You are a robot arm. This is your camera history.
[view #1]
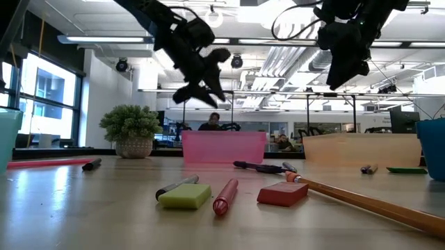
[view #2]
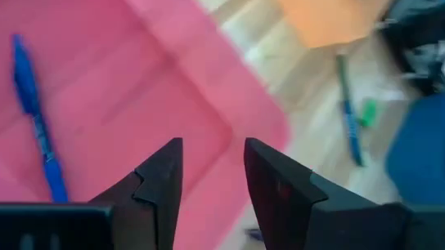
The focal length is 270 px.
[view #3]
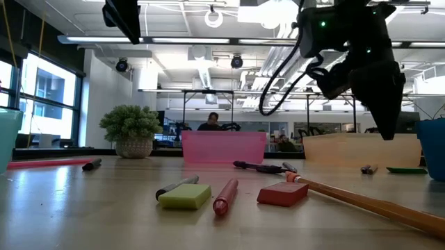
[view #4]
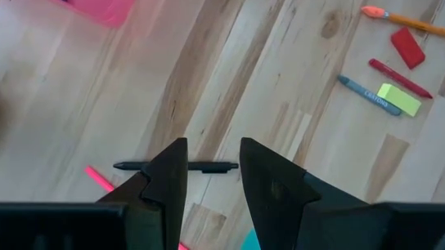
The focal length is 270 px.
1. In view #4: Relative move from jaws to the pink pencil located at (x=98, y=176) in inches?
4.9 in left / 5.1 in down / 6.6 in forward
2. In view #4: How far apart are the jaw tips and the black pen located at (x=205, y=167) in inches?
8.3 in
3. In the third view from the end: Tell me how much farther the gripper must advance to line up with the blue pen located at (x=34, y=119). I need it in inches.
3.4 in
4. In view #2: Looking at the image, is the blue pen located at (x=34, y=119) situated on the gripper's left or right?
Left
